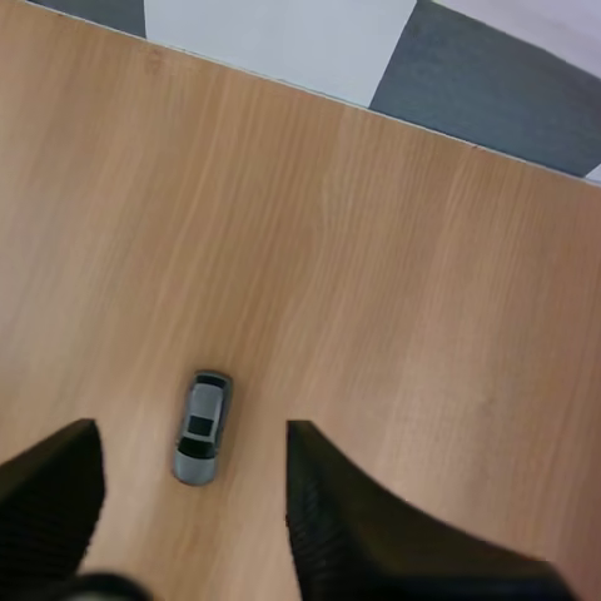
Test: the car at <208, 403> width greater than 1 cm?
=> Yes
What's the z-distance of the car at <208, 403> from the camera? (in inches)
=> 11.2 in
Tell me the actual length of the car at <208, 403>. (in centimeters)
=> 6.7 cm
